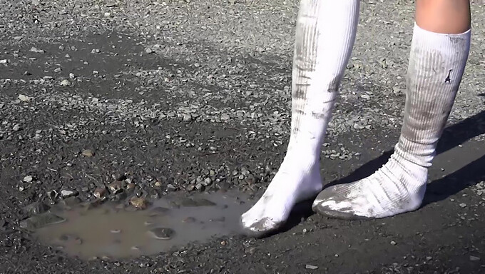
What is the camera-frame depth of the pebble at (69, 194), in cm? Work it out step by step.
Edges: (60, 193), (77, 193)
True size across the view ≈ 5.8 cm
Size in the image = 77 - 60 = 17 px
Focal length ≈ 710 px
Distance from the camera = focal length · true size / size in the image = 710 · 5.8 / 17 = 242.2 cm
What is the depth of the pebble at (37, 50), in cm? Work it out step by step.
Edges: (30, 48), (44, 52)
True size across the view ≈ 7.8 cm
Size in the image = √((44 - 30)² + (52 - 48)²) = 15 px
Distance from the camera = focal length · true size / size in the image = 710 · 7.8 / 15 = 369.2 cm
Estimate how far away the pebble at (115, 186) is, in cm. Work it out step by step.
Edges: (108, 189), (122, 181)
True size across the view ≈ 5.4 cm
Size in the image = √((122 - 108)² + (189 - 181)²) = 16 px
Distance from the camera = focal length · true size / size in the image = 710 · 5.4 / 16 = 239.6 cm
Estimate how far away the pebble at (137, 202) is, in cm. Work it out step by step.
Edges: (129, 199), (148, 205)
True size across the view ≈ 6.3 cm
Size in the image = √((148 - 129)² + (205 - 199)²) = 20 px
Distance from the camera = focal length · true size / size in the image = 710 · 6.3 / 20 = 223.7 cm
